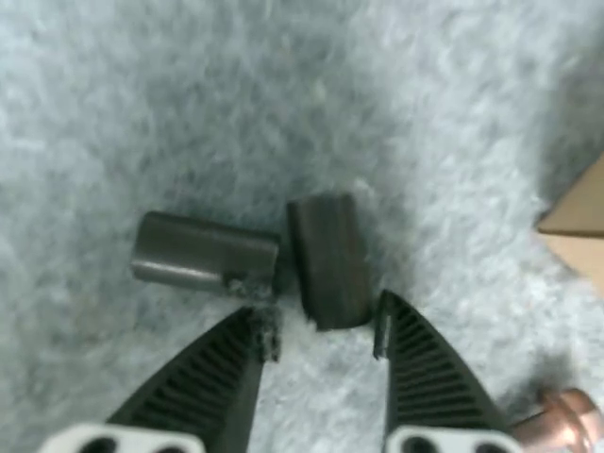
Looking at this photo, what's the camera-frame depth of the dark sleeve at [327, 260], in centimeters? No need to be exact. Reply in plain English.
The camera is separated from the dark sleeve at [327, 260] by 10 centimeters.
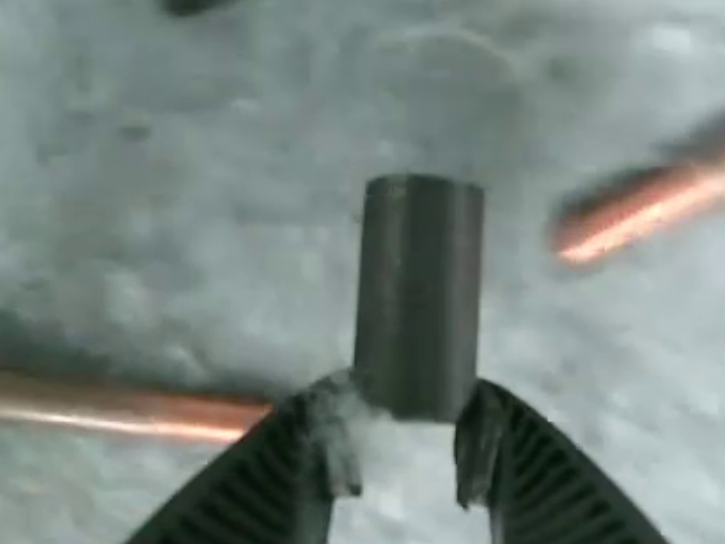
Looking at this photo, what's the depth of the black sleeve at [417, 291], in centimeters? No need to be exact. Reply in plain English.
The camera is separated from the black sleeve at [417, 291] by 11 centimeters.
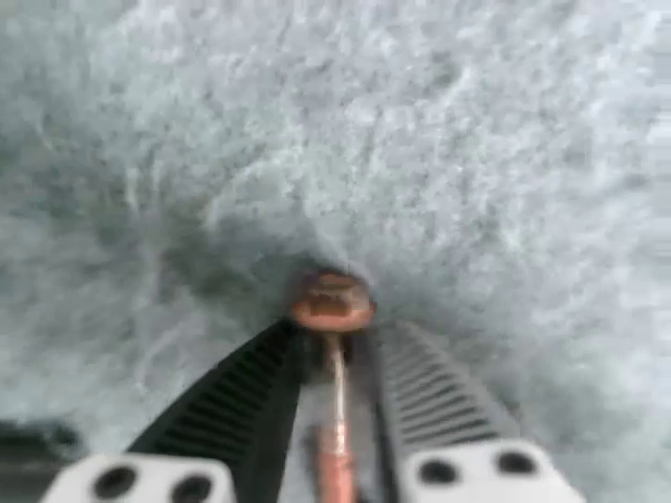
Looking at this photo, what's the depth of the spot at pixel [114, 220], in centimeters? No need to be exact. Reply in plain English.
The camera is separated from the spot at pixel [114, 220] by 11 centimeters.
